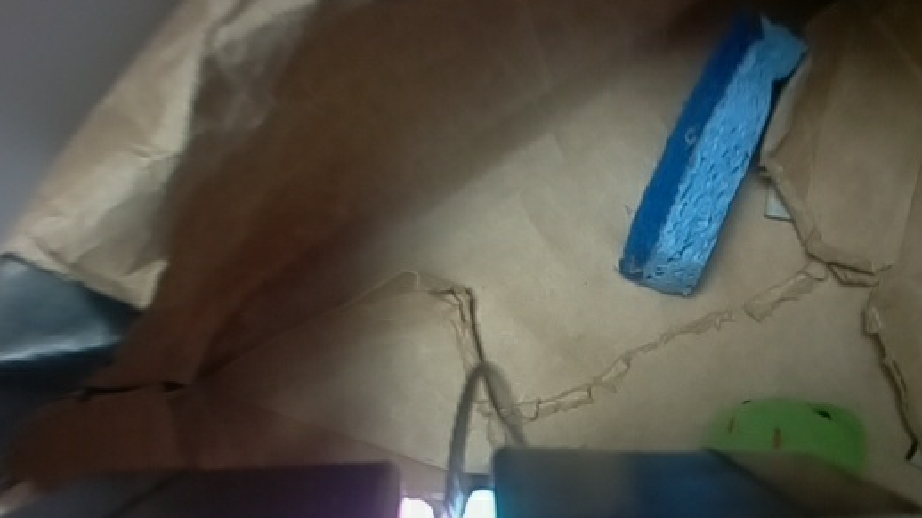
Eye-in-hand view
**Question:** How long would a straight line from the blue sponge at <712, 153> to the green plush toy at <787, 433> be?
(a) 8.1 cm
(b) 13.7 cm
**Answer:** (a)

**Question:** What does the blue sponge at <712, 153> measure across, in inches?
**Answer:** 0.9 in

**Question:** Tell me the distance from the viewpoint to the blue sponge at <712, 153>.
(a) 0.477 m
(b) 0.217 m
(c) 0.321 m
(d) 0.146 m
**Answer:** (d)

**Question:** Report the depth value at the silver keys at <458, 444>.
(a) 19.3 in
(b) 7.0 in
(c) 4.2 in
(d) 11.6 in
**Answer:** (b)

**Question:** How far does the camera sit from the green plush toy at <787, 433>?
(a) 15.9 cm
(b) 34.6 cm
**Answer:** (a)

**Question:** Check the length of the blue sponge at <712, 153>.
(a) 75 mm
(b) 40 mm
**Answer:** (a)

